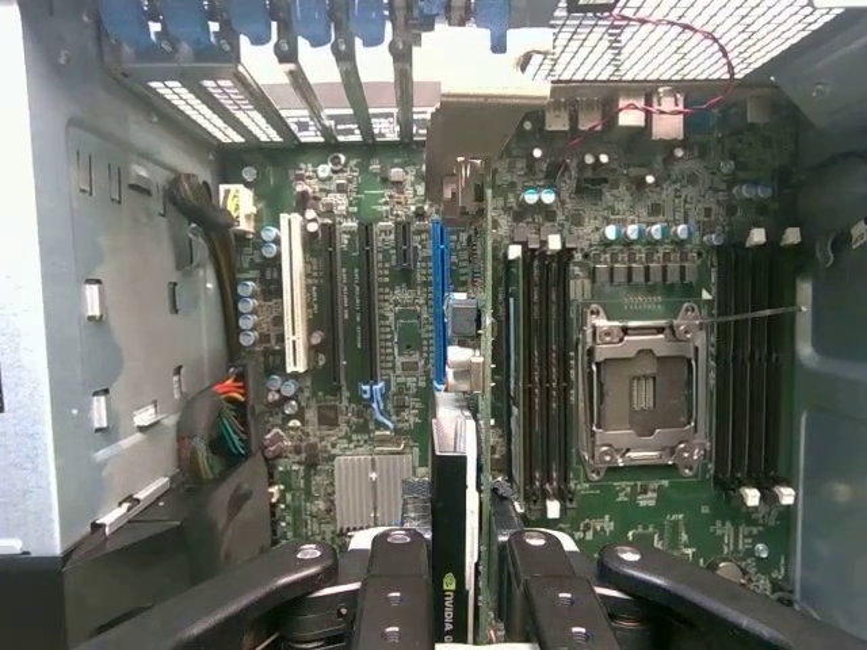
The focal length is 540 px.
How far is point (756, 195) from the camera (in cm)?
30.1
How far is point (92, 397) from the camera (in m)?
0.179
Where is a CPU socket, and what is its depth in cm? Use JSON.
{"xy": [645, 366], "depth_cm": 30.6}
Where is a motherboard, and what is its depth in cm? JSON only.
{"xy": [640, 398], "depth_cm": 30.7}
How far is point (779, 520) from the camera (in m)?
0.318
